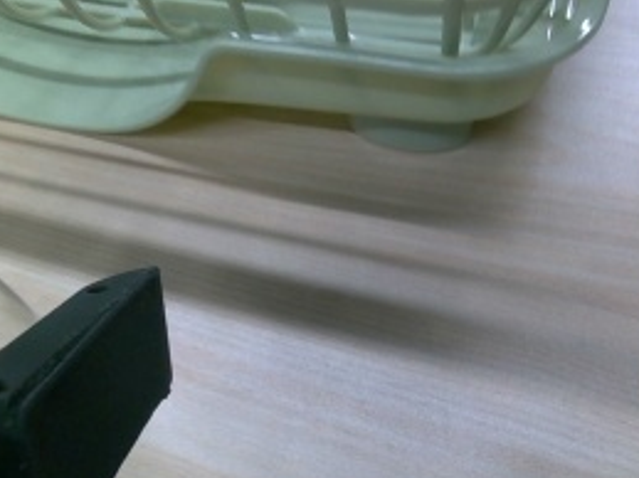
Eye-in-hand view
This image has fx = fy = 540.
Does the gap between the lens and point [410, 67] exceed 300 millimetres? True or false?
False.

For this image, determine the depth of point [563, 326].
14.8 centimetres.

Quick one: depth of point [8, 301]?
17.5 centimetres.

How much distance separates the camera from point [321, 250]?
17.4 centimetres.

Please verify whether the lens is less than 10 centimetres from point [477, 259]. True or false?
False.

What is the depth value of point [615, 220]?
16.7 centimetres.

